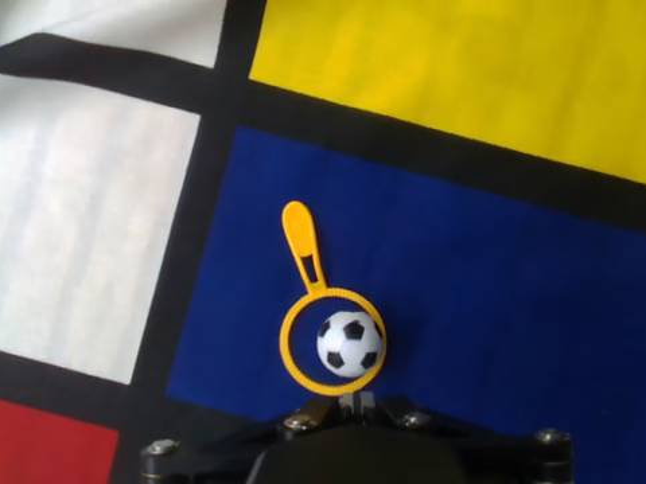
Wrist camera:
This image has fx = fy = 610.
Point x=132, y=226 appears at a camera distance of 0.357m.
Between point x=557, y=284 and point x=132, y=226, the distance is 0.244m.
Looking through the camera, point x=320, y=104 is about 0.347m away.
